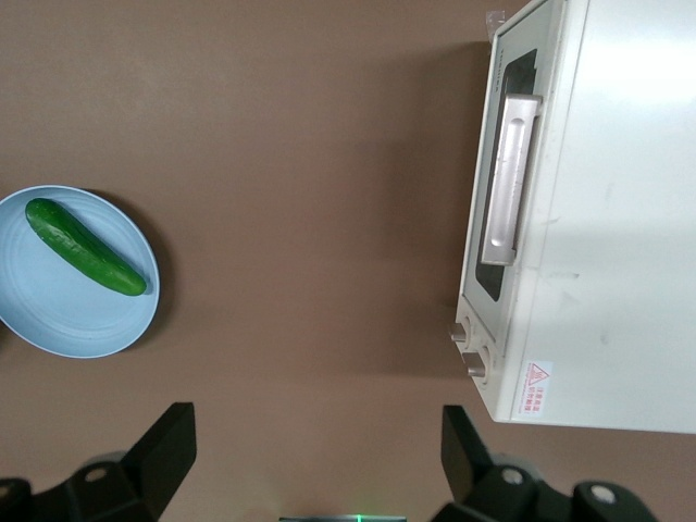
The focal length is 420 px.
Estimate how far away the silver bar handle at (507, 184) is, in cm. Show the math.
Real size ≈ 13.2 cm
Endpoints: (494, 264), (523, 95)
Apparent size = √((523 − 494)² + (264 − 95)²) = 171 px
Depth = focal length × real size ÷ apparent size = 420 × 13.2 ÷ 171 = 32.4 cm
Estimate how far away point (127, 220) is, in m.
0.505
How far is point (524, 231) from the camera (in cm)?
32.6
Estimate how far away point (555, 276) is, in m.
0.330
